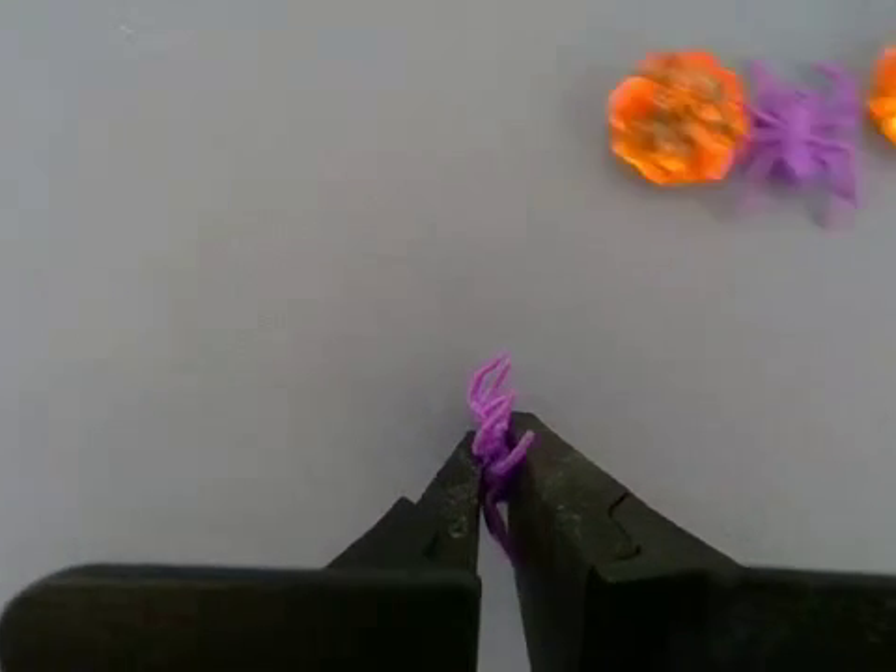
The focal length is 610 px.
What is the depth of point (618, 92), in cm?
10.9
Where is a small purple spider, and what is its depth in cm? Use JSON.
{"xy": [799, 152], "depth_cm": 10.9}
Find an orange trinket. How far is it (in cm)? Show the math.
Pixel: (674, 109)
Opposite edges: (607, 118), (745, 118)
Size in the image = 745 - 607 = 138 px
Actual size ≈ 2.4 cm
Distance = focal length × actual size / size in the image = 610 × 2.4 / 138 = 10.6 cm
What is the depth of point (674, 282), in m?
0.112
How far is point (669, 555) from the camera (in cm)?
6.0
